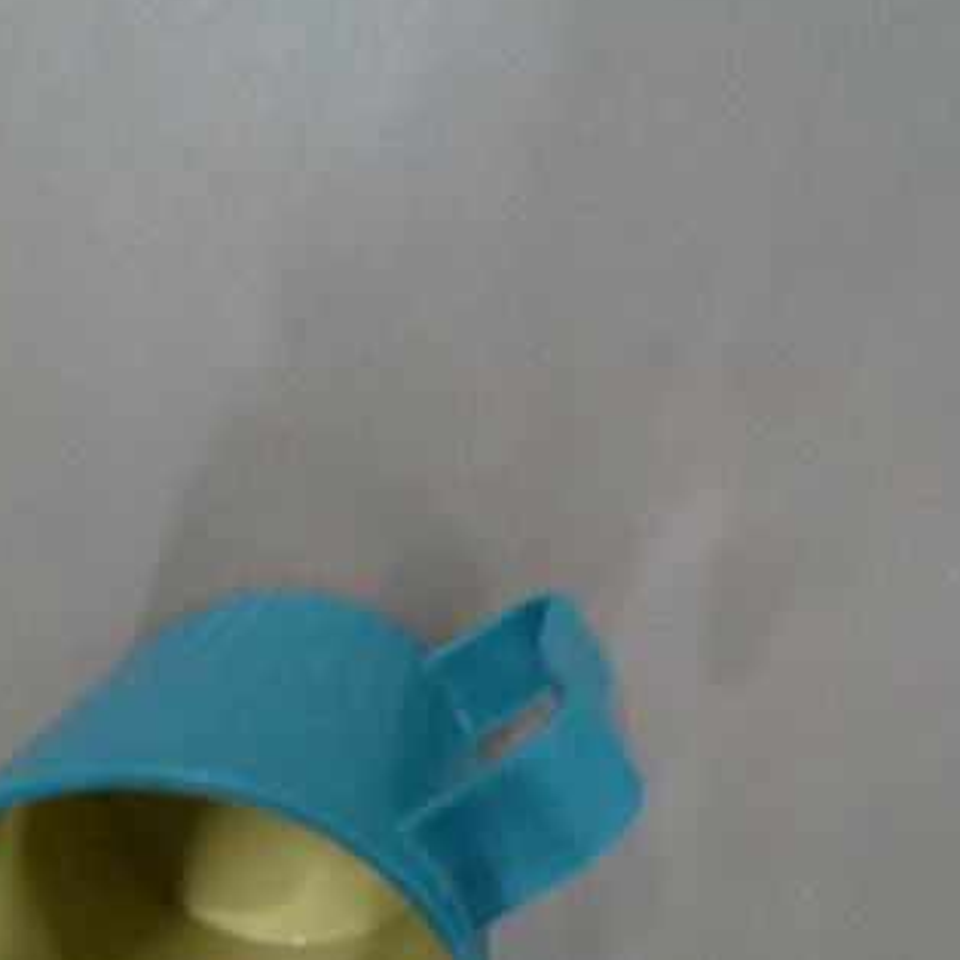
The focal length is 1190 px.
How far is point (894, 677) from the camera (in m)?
0.228
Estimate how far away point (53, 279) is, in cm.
21.4
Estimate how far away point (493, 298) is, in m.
0.215
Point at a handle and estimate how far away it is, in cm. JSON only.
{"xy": [545, 808], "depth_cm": 15.6}
